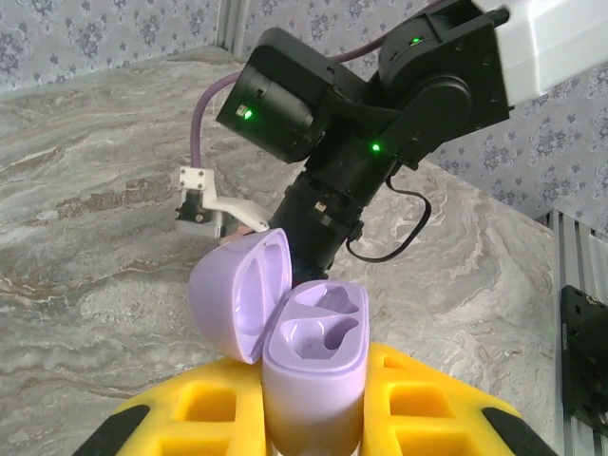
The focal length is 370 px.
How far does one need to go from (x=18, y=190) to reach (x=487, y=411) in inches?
17.41

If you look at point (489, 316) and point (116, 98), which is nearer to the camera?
point (489, 316)

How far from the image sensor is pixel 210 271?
7.1cm

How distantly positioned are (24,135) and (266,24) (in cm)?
51.8

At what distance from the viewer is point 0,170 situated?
1.226ft

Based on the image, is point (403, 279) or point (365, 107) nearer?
point (365, 107)

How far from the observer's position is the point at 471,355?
1.258ft

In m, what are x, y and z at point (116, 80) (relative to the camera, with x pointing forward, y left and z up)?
(0.552, 0.287, 0.222)

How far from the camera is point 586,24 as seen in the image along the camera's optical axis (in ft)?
0.629

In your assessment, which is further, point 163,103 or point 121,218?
point 163,103

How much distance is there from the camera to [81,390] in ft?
0.854

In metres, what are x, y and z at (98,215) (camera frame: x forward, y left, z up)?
(0.371, 0.211, 0.013)

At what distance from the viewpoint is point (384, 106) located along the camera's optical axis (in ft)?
0.732

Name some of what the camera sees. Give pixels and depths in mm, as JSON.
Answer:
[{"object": "open case", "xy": [313, 342], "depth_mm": 80}]

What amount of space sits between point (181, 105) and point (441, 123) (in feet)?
1.473

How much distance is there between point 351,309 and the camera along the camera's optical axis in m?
0.089

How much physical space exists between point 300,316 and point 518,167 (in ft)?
2.322

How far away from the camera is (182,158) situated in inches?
18.50
